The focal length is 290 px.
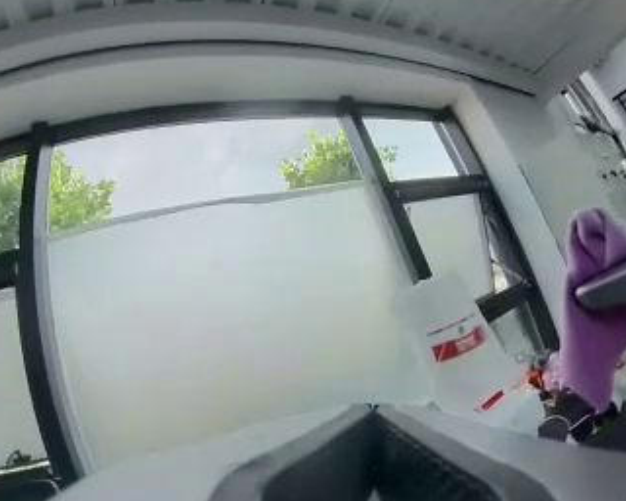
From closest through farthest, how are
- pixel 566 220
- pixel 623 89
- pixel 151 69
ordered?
pixel 151 69, pixel 566 220, pixel 623 89

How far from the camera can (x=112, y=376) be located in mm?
1046

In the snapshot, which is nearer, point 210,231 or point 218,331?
point 218,331

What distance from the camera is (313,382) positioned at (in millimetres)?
1227

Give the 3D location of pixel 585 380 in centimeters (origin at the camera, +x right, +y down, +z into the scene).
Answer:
(25.7, 12.9, 19.5)

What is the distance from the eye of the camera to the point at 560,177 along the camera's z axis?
1396mm

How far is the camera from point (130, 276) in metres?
1.191

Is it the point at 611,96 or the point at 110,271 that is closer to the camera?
the point at 110,271

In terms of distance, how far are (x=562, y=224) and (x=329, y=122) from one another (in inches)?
64.33

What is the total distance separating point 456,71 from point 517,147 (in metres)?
0.745

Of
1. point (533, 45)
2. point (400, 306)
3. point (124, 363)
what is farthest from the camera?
point (533, 45)

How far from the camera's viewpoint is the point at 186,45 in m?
1.233

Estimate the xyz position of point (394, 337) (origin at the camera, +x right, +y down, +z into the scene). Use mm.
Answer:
(395, 438, 1389)

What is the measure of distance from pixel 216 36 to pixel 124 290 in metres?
1.229

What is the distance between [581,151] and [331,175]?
1496mm

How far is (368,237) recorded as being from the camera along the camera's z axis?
1.549 meters

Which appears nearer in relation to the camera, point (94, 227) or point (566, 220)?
point (94, 227)

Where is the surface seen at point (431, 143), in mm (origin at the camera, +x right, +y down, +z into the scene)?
(875, -821, 2036)

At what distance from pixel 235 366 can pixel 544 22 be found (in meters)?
3.288

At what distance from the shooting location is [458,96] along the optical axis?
1.952 metres

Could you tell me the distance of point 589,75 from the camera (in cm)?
450.6

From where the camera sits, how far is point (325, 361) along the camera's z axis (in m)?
1.272

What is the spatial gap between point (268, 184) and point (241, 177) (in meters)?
0.144
